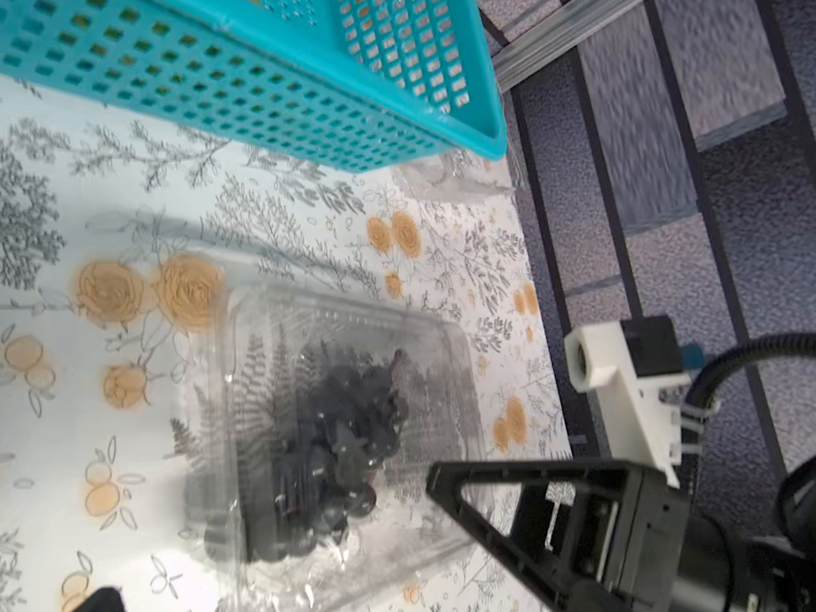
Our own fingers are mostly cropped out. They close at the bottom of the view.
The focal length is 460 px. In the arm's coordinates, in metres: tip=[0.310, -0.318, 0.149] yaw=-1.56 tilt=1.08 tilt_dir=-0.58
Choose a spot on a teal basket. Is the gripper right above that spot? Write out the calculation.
Teal basket: at (314, 50)
Spot straight below the gripper: (103, 569)
Offset right in the image ≈ 0.005 m
Offset up in the image ≈ 0.168 m
Image right, in the arm's axes = (cos(yaw), sin(yaw)) = (cos(-1.56), sin(-1.56)) = (0.011, -1.000)
Image up, in the arm's axes = (-sin(yaw), cos(yaw)) = (1.000, 0.011)
Move = offset right * image right + offset up * image up = 0.005 * (0.011, -1.000) + 0.168 * (1.000, 0.011) = (0.168, -0.003) m
Target = tip + move = (0.310, -0.318) + (0.168, -0.003) = (0.478, -0.321) m
Length of the move = sqrt(0.168^2 + (-0.003)^2) = 0.168 m
Lined up (within 0.02 m)? 0.168 >= 0.02, so no
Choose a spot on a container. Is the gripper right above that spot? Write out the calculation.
Container: at (291, 338)
Spot straight below the gripper: (103, 569)
Offset right in the image ≈ 0.087 m
Offset up in the image ≈ 0.114 m
Image right, in the arm's axes = (cos(yaw), sin(yaw)) = (cos(-1.56), sin(-1.56)) = (0.011, -1.000)
Image up, in the arm's axes = (-sin(yaw), cos(yaw)) = (1.000, 0.011)
Move = offset right * image right + offset up * image up = 0.087 * (0.011, -1.000) + 0.114 * (1.000, 0.011) = (0.115, -0.086) m
Target = tip + move = (0.310, -0.318) + (0.115, -0.086) = (0.425, -0.404) m
Length of the move = sqrt(0.115^2 + (-0.086)^2) = 0.144 m
Lined up (within 0.02 m)? 0.144 >= 0.02, so no
